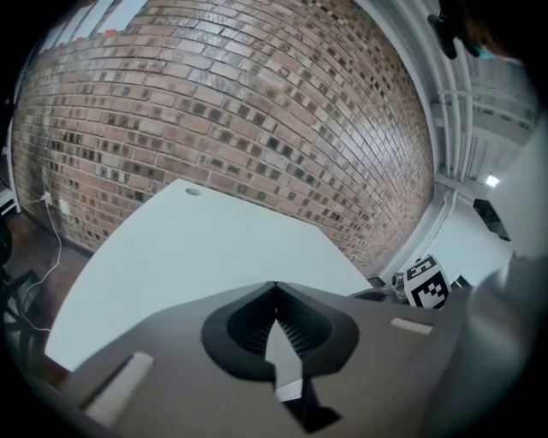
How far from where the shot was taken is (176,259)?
183 millimetres

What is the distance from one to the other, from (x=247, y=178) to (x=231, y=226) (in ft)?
0.92

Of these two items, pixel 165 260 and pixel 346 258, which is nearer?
pixel 165 260

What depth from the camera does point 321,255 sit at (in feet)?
1.57

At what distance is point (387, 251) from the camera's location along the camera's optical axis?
5.640ft

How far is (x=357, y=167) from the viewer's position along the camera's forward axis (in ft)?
2.29

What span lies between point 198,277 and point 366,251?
1.70m

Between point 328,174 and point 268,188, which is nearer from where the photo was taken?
point 268,188

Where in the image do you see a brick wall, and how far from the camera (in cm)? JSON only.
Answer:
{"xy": [240, 111], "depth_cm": 40.8}

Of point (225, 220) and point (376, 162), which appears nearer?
point (225, 220)

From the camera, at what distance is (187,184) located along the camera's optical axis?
0.44m

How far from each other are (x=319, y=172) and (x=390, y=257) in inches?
106.51

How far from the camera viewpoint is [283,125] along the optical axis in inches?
18.90

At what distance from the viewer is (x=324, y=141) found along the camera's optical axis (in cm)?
56.4

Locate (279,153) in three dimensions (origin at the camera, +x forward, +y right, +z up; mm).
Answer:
(538, 27, 291)

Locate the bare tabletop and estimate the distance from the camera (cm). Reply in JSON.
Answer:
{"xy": [197, 247], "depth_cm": 23.1}

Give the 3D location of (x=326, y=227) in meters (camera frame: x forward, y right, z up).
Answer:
(0.875, 0.377, -0.060)

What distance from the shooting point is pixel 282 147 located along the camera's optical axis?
529 millimetres

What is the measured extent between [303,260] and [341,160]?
60.1 cm
